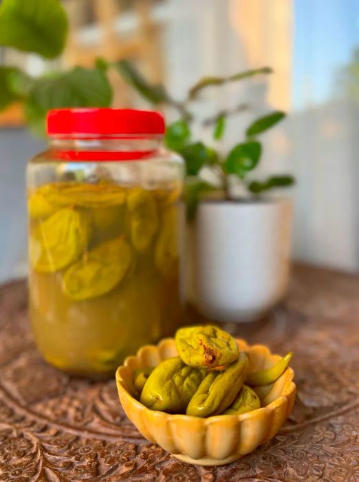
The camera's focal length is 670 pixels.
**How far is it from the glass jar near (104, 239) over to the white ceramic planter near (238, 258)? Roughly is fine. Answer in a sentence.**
A straight line from the glass jar near (104, 239) to the white ceramic planter near (238, 258) would be 19 centimeters long.

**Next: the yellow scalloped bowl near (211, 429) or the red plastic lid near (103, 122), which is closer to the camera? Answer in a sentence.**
From the camera's viewpoint, the closer of the yellow scalloped bowl near (211, 429) and the red plastic lid near (103, 122) is the yellow scalloped bowl.

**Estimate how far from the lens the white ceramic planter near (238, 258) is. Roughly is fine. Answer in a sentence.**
In this image, the depth of the white ceramic planter near (238, 258) is roughly 74 centimeters.

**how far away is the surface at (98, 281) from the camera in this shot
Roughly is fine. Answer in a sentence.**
From the viewpoint of this photo, the surface at (98, 281) is 61 centimeters away.

